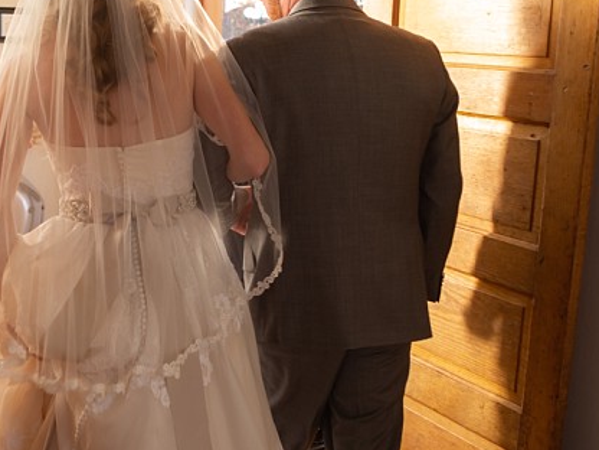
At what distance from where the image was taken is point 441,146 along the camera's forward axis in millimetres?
2116

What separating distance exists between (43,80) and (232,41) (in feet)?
1.49

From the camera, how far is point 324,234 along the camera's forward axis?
2.05 meters

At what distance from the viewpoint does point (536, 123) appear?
2113 millimetres

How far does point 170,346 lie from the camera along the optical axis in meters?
1.84

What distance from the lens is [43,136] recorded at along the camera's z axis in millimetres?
1809

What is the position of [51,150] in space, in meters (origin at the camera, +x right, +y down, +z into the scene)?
(-0.48, -0.14, 1.83)

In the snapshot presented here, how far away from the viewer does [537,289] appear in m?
2.13

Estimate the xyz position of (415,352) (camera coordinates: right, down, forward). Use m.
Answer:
(0.29, 0.32, 2.49)

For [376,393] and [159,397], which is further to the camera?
[376,393]

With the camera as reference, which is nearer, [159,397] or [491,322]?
[159,397]

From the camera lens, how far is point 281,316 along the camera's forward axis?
6.84 feet

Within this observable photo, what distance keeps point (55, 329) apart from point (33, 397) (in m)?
0.15

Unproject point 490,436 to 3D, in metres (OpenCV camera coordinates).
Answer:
(0.44, 0.49, 2.31)

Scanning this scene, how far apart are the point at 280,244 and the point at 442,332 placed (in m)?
0.60

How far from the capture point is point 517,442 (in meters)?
2.23

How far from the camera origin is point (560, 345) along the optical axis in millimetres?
2091

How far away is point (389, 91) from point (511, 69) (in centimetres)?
31

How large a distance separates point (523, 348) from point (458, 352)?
0.68ft

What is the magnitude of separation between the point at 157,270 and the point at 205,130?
33 centimetres
